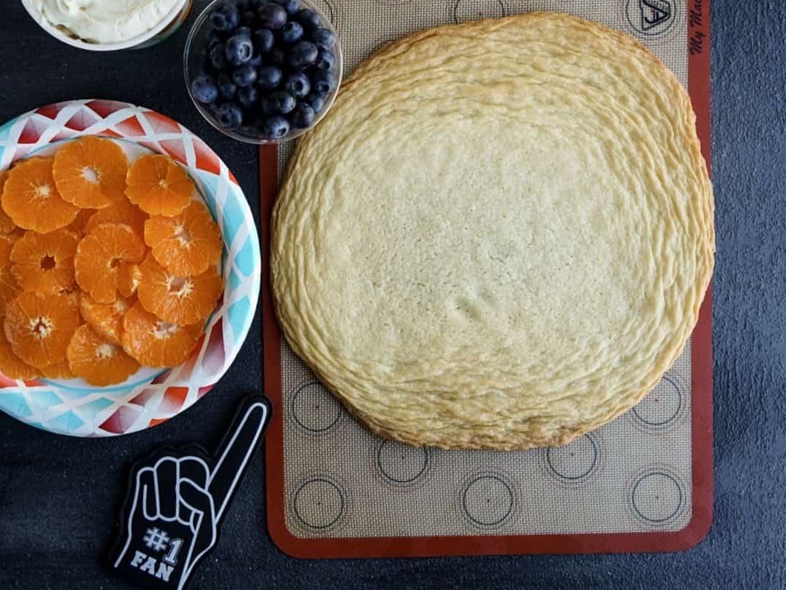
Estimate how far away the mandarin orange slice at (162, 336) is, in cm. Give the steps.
Endpoints: (122, 321), (199, 344)
True size ≈ 4.7 cm
Apparent size = sqrt((199 - 122)^2 + (344 - 321)^2) = 80 px
Focal length ≈ 800 px
Depth = focal length * true size / apparent size = 800 * 4.7 / 80 = 47.0 cm
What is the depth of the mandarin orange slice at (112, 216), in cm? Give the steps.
Endpoints: (91, 215), (146, 218)
True size ≈ 3.3 cm
Apparent size = sqrt((146 - 91)^2 + (218 - 215)^2) = 55 px
Depth = focal length * true size / apparent size = 800 * 3.3 / 55 = 48.0 cm
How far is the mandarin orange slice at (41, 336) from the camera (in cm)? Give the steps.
Endpoints: (41, 293), (41, 371)
True size ≈ 4.6 cm
Apparent size = 371 - 293 = 78 px
Depth = focal length * true size / apparent size = 800 * 4.6 / 78 = 47.2 cm
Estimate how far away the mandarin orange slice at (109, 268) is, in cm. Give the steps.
Endpoints: (109, 223), (109, 303)
True size ≈ 4.7 cm
Apparent size = 303 - 223 = 80 px
Depth = focal length * true size / apparent size = 800 * 4.7 / 80 = 47.0 cm
